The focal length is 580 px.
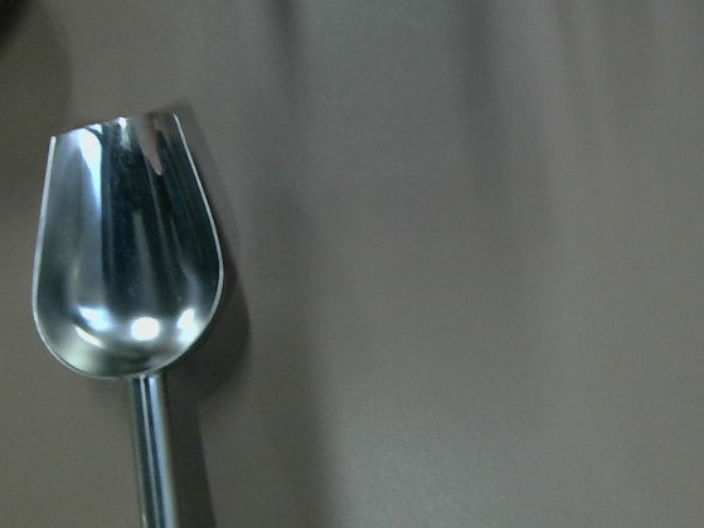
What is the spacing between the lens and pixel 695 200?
10.62 inches

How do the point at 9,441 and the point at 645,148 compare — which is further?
the point at 9,441

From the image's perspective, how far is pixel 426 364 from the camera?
278 millimetres

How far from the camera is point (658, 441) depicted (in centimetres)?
27.1

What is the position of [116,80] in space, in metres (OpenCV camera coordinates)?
(-0.115, -0.090, 0.286)

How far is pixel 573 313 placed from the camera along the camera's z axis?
27.4 centimetres

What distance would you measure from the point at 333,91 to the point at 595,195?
13.4 centimetres

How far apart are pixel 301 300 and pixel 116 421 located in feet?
0.35

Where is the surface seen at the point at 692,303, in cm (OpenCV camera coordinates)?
(16.1, 1.9, 27.1)

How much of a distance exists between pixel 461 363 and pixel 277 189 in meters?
0.12

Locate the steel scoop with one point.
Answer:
(125,266)

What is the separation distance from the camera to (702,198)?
10.61 inches

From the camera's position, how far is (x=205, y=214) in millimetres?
277

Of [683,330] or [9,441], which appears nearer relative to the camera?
[683,330]

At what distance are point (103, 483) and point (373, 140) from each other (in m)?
0.21

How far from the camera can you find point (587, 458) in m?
0.27

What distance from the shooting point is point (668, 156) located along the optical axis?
0.27m
